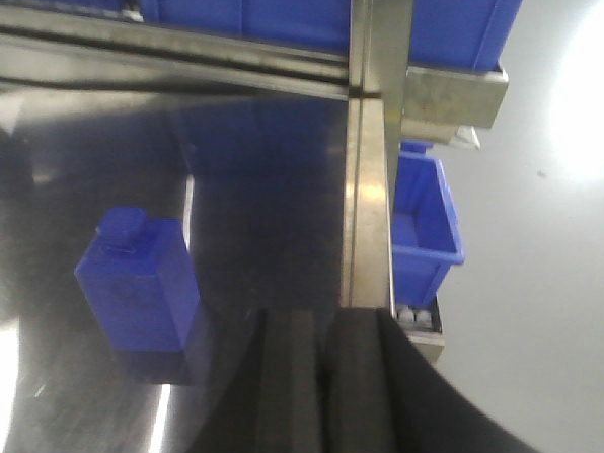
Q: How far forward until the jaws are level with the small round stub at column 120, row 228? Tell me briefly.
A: That'd be 14.4 centimeters.
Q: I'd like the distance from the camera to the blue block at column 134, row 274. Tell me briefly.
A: 26.2 centimeters or so.
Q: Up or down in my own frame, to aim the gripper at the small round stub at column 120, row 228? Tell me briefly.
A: You'd move down.
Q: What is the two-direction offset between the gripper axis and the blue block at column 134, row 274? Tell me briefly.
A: Move 9.7 centimeters left and 5.5 centimeters down.
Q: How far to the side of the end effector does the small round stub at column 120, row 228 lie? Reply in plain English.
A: 10.6 centimeters left to line up with the small round stub at column 120, row 228.
